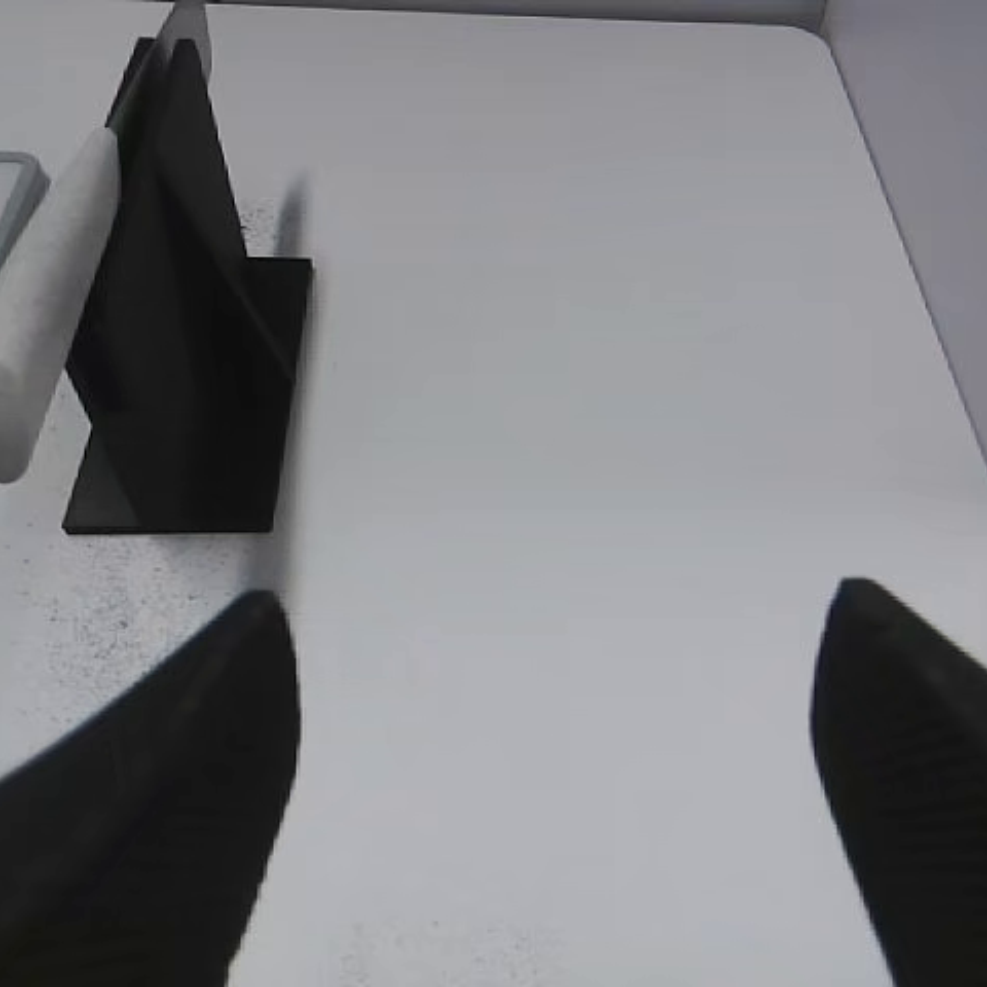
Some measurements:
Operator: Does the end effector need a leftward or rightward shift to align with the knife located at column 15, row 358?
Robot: My answer: left.
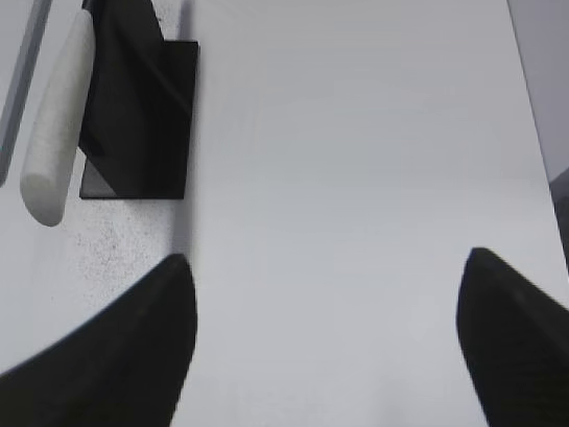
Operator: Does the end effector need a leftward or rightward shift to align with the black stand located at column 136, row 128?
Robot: My answer: left.
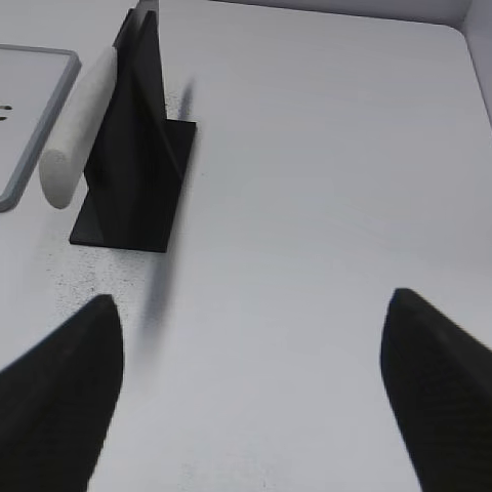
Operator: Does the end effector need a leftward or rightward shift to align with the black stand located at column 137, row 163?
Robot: My answer: left.
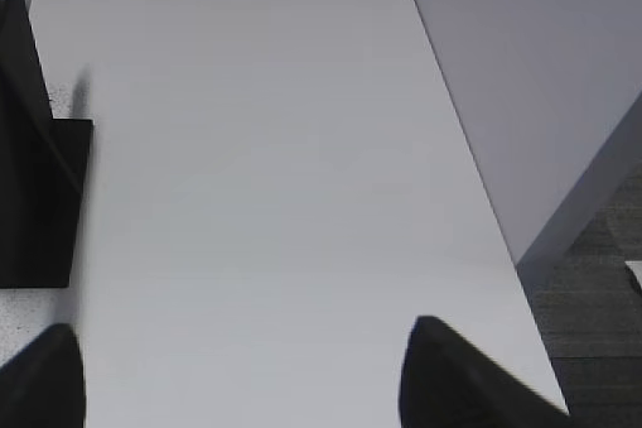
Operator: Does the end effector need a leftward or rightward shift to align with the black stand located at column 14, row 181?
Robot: My answer: left.
